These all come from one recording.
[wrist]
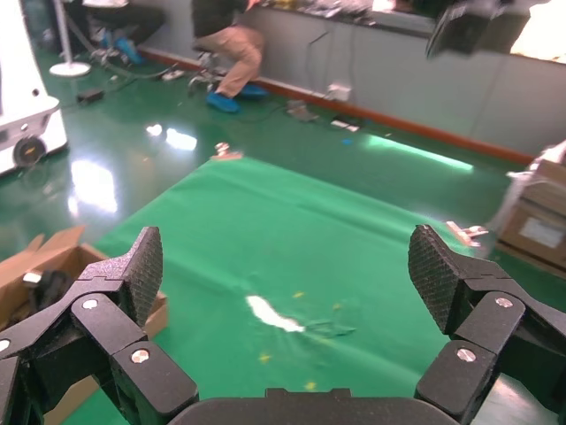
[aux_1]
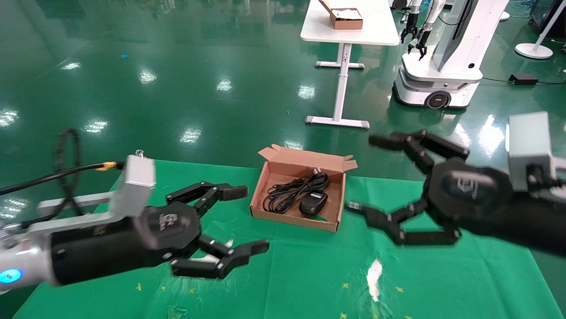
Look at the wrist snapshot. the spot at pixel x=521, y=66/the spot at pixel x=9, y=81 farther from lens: spot at pixel x=521, y=66
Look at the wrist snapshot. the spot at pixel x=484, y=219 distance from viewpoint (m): 2.31
